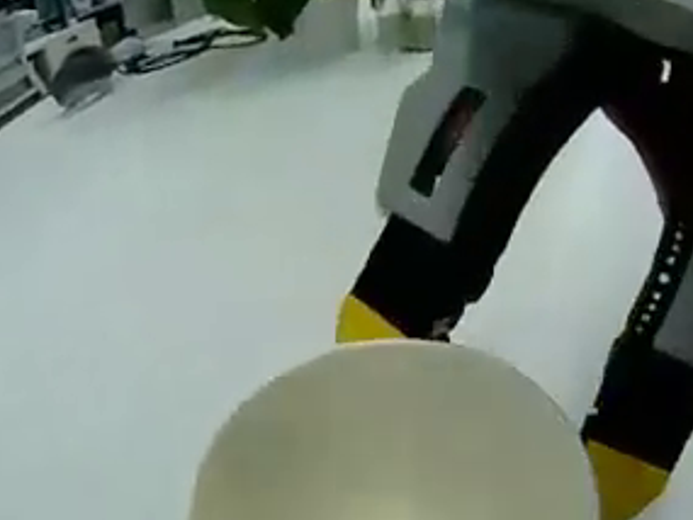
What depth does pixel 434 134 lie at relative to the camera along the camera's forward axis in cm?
11.2

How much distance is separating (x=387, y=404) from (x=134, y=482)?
0.181 meters

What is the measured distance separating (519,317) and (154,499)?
0.212 metres

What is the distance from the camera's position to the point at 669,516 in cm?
16.8

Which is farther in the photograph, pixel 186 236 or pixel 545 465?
pixel 186 236

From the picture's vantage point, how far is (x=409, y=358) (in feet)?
0.330

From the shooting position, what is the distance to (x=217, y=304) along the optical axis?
311mm

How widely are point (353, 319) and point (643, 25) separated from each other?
93 millimetres

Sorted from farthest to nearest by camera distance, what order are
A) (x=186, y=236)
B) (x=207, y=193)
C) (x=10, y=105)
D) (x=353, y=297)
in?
(x=10, y=105)
(x=207, y=193)
(x=186, y=236)
(x=353, y=297)

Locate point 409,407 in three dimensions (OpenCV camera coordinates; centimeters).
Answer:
(1.2, 2.9, 9.8)

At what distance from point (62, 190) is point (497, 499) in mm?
557

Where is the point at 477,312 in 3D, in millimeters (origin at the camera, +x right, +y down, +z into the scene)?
(72, 28, 278)

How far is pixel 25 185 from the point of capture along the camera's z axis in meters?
0.554

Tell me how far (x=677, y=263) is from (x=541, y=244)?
9.49 inches

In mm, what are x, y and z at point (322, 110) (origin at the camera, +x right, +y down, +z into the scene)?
(-27, -162, 539)

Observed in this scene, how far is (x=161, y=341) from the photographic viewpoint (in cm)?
29.3

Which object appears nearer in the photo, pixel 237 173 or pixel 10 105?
pixel 237 173

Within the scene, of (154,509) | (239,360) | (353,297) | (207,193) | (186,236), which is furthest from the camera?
(207,193)

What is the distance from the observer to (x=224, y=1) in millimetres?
673

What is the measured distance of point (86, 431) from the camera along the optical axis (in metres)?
0.248

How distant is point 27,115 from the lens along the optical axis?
870 mm

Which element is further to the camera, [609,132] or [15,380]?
[609,132]

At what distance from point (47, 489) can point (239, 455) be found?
206 millimetres
